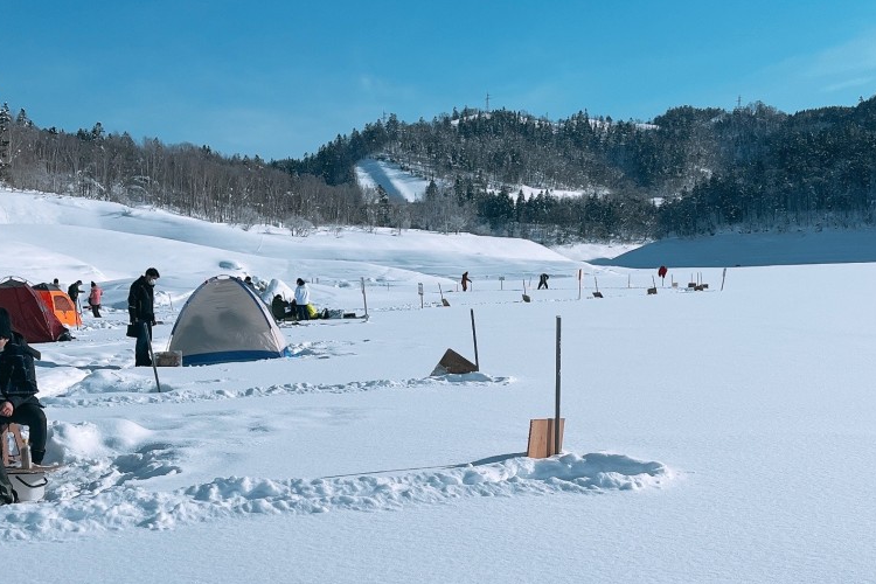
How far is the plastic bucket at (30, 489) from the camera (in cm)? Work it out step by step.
Endpoints: (9, 481), (47, 481)
Physical span ≈ 28.1 cm
Span in the image = 47 − 9 = 38 px
Focal length ≈ 850 px
Depth = focal length × physical span / span in the image = 850 × 28.1 / 38 = 628.6 cm
